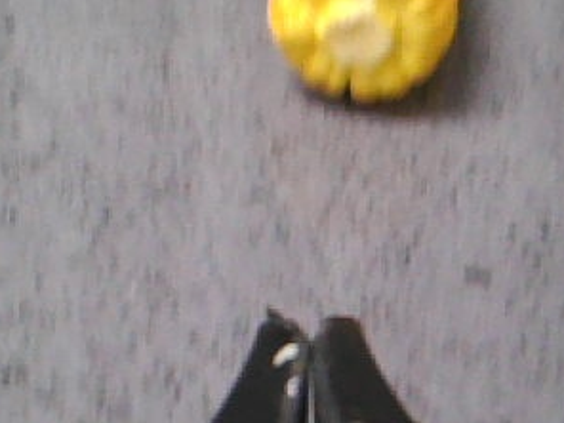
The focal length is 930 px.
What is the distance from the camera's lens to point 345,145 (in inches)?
9.48

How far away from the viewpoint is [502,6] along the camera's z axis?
30.3 centimetres

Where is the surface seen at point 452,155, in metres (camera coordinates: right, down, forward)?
(0.044, -0.014, 0.238)

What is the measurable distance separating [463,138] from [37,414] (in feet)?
0.421

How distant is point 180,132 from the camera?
244 millimetres

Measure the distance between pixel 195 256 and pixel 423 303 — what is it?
51 millimetres

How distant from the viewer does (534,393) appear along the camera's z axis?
0.180m

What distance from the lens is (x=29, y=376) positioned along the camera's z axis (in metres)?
0.181

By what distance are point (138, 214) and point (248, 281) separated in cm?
3.4

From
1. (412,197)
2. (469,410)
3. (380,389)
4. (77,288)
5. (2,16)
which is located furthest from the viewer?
(2,16)

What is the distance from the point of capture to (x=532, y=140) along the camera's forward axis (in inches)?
9.61

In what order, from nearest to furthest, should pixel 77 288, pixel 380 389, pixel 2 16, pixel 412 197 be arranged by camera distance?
pixel 380 389 < pixel 77 288 < pixel 412 197 < pixel 2 16

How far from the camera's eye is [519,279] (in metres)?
0.204

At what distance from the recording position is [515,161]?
0.779 ft

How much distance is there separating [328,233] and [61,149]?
7.3 cm

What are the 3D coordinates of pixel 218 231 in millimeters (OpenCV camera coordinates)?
(-15, 4, 214)

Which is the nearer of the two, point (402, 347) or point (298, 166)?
point (402, 347)

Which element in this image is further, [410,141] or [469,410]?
[410,141]

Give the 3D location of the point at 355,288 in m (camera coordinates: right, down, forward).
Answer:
(0.016, 0.016, 0.201)

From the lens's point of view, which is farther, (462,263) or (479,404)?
(462,263)

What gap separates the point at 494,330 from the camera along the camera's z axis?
0.192 m

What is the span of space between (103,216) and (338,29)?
0.074 m

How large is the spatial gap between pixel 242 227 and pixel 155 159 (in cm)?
3.5
